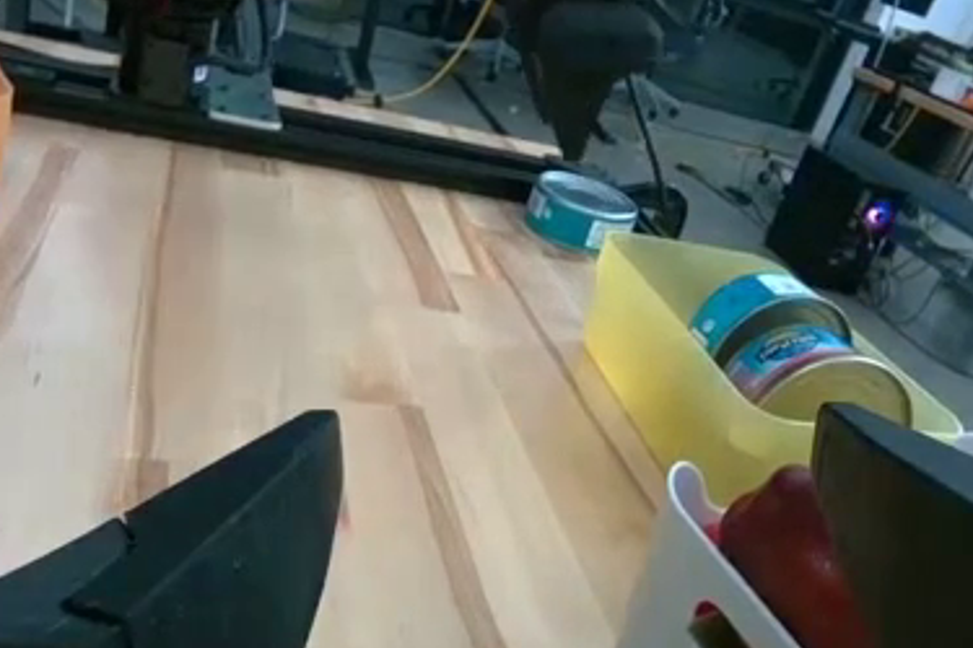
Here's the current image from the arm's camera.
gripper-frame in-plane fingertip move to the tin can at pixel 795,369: Right: 4.5 in / down: 4.0 in
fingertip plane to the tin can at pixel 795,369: 9.7 in
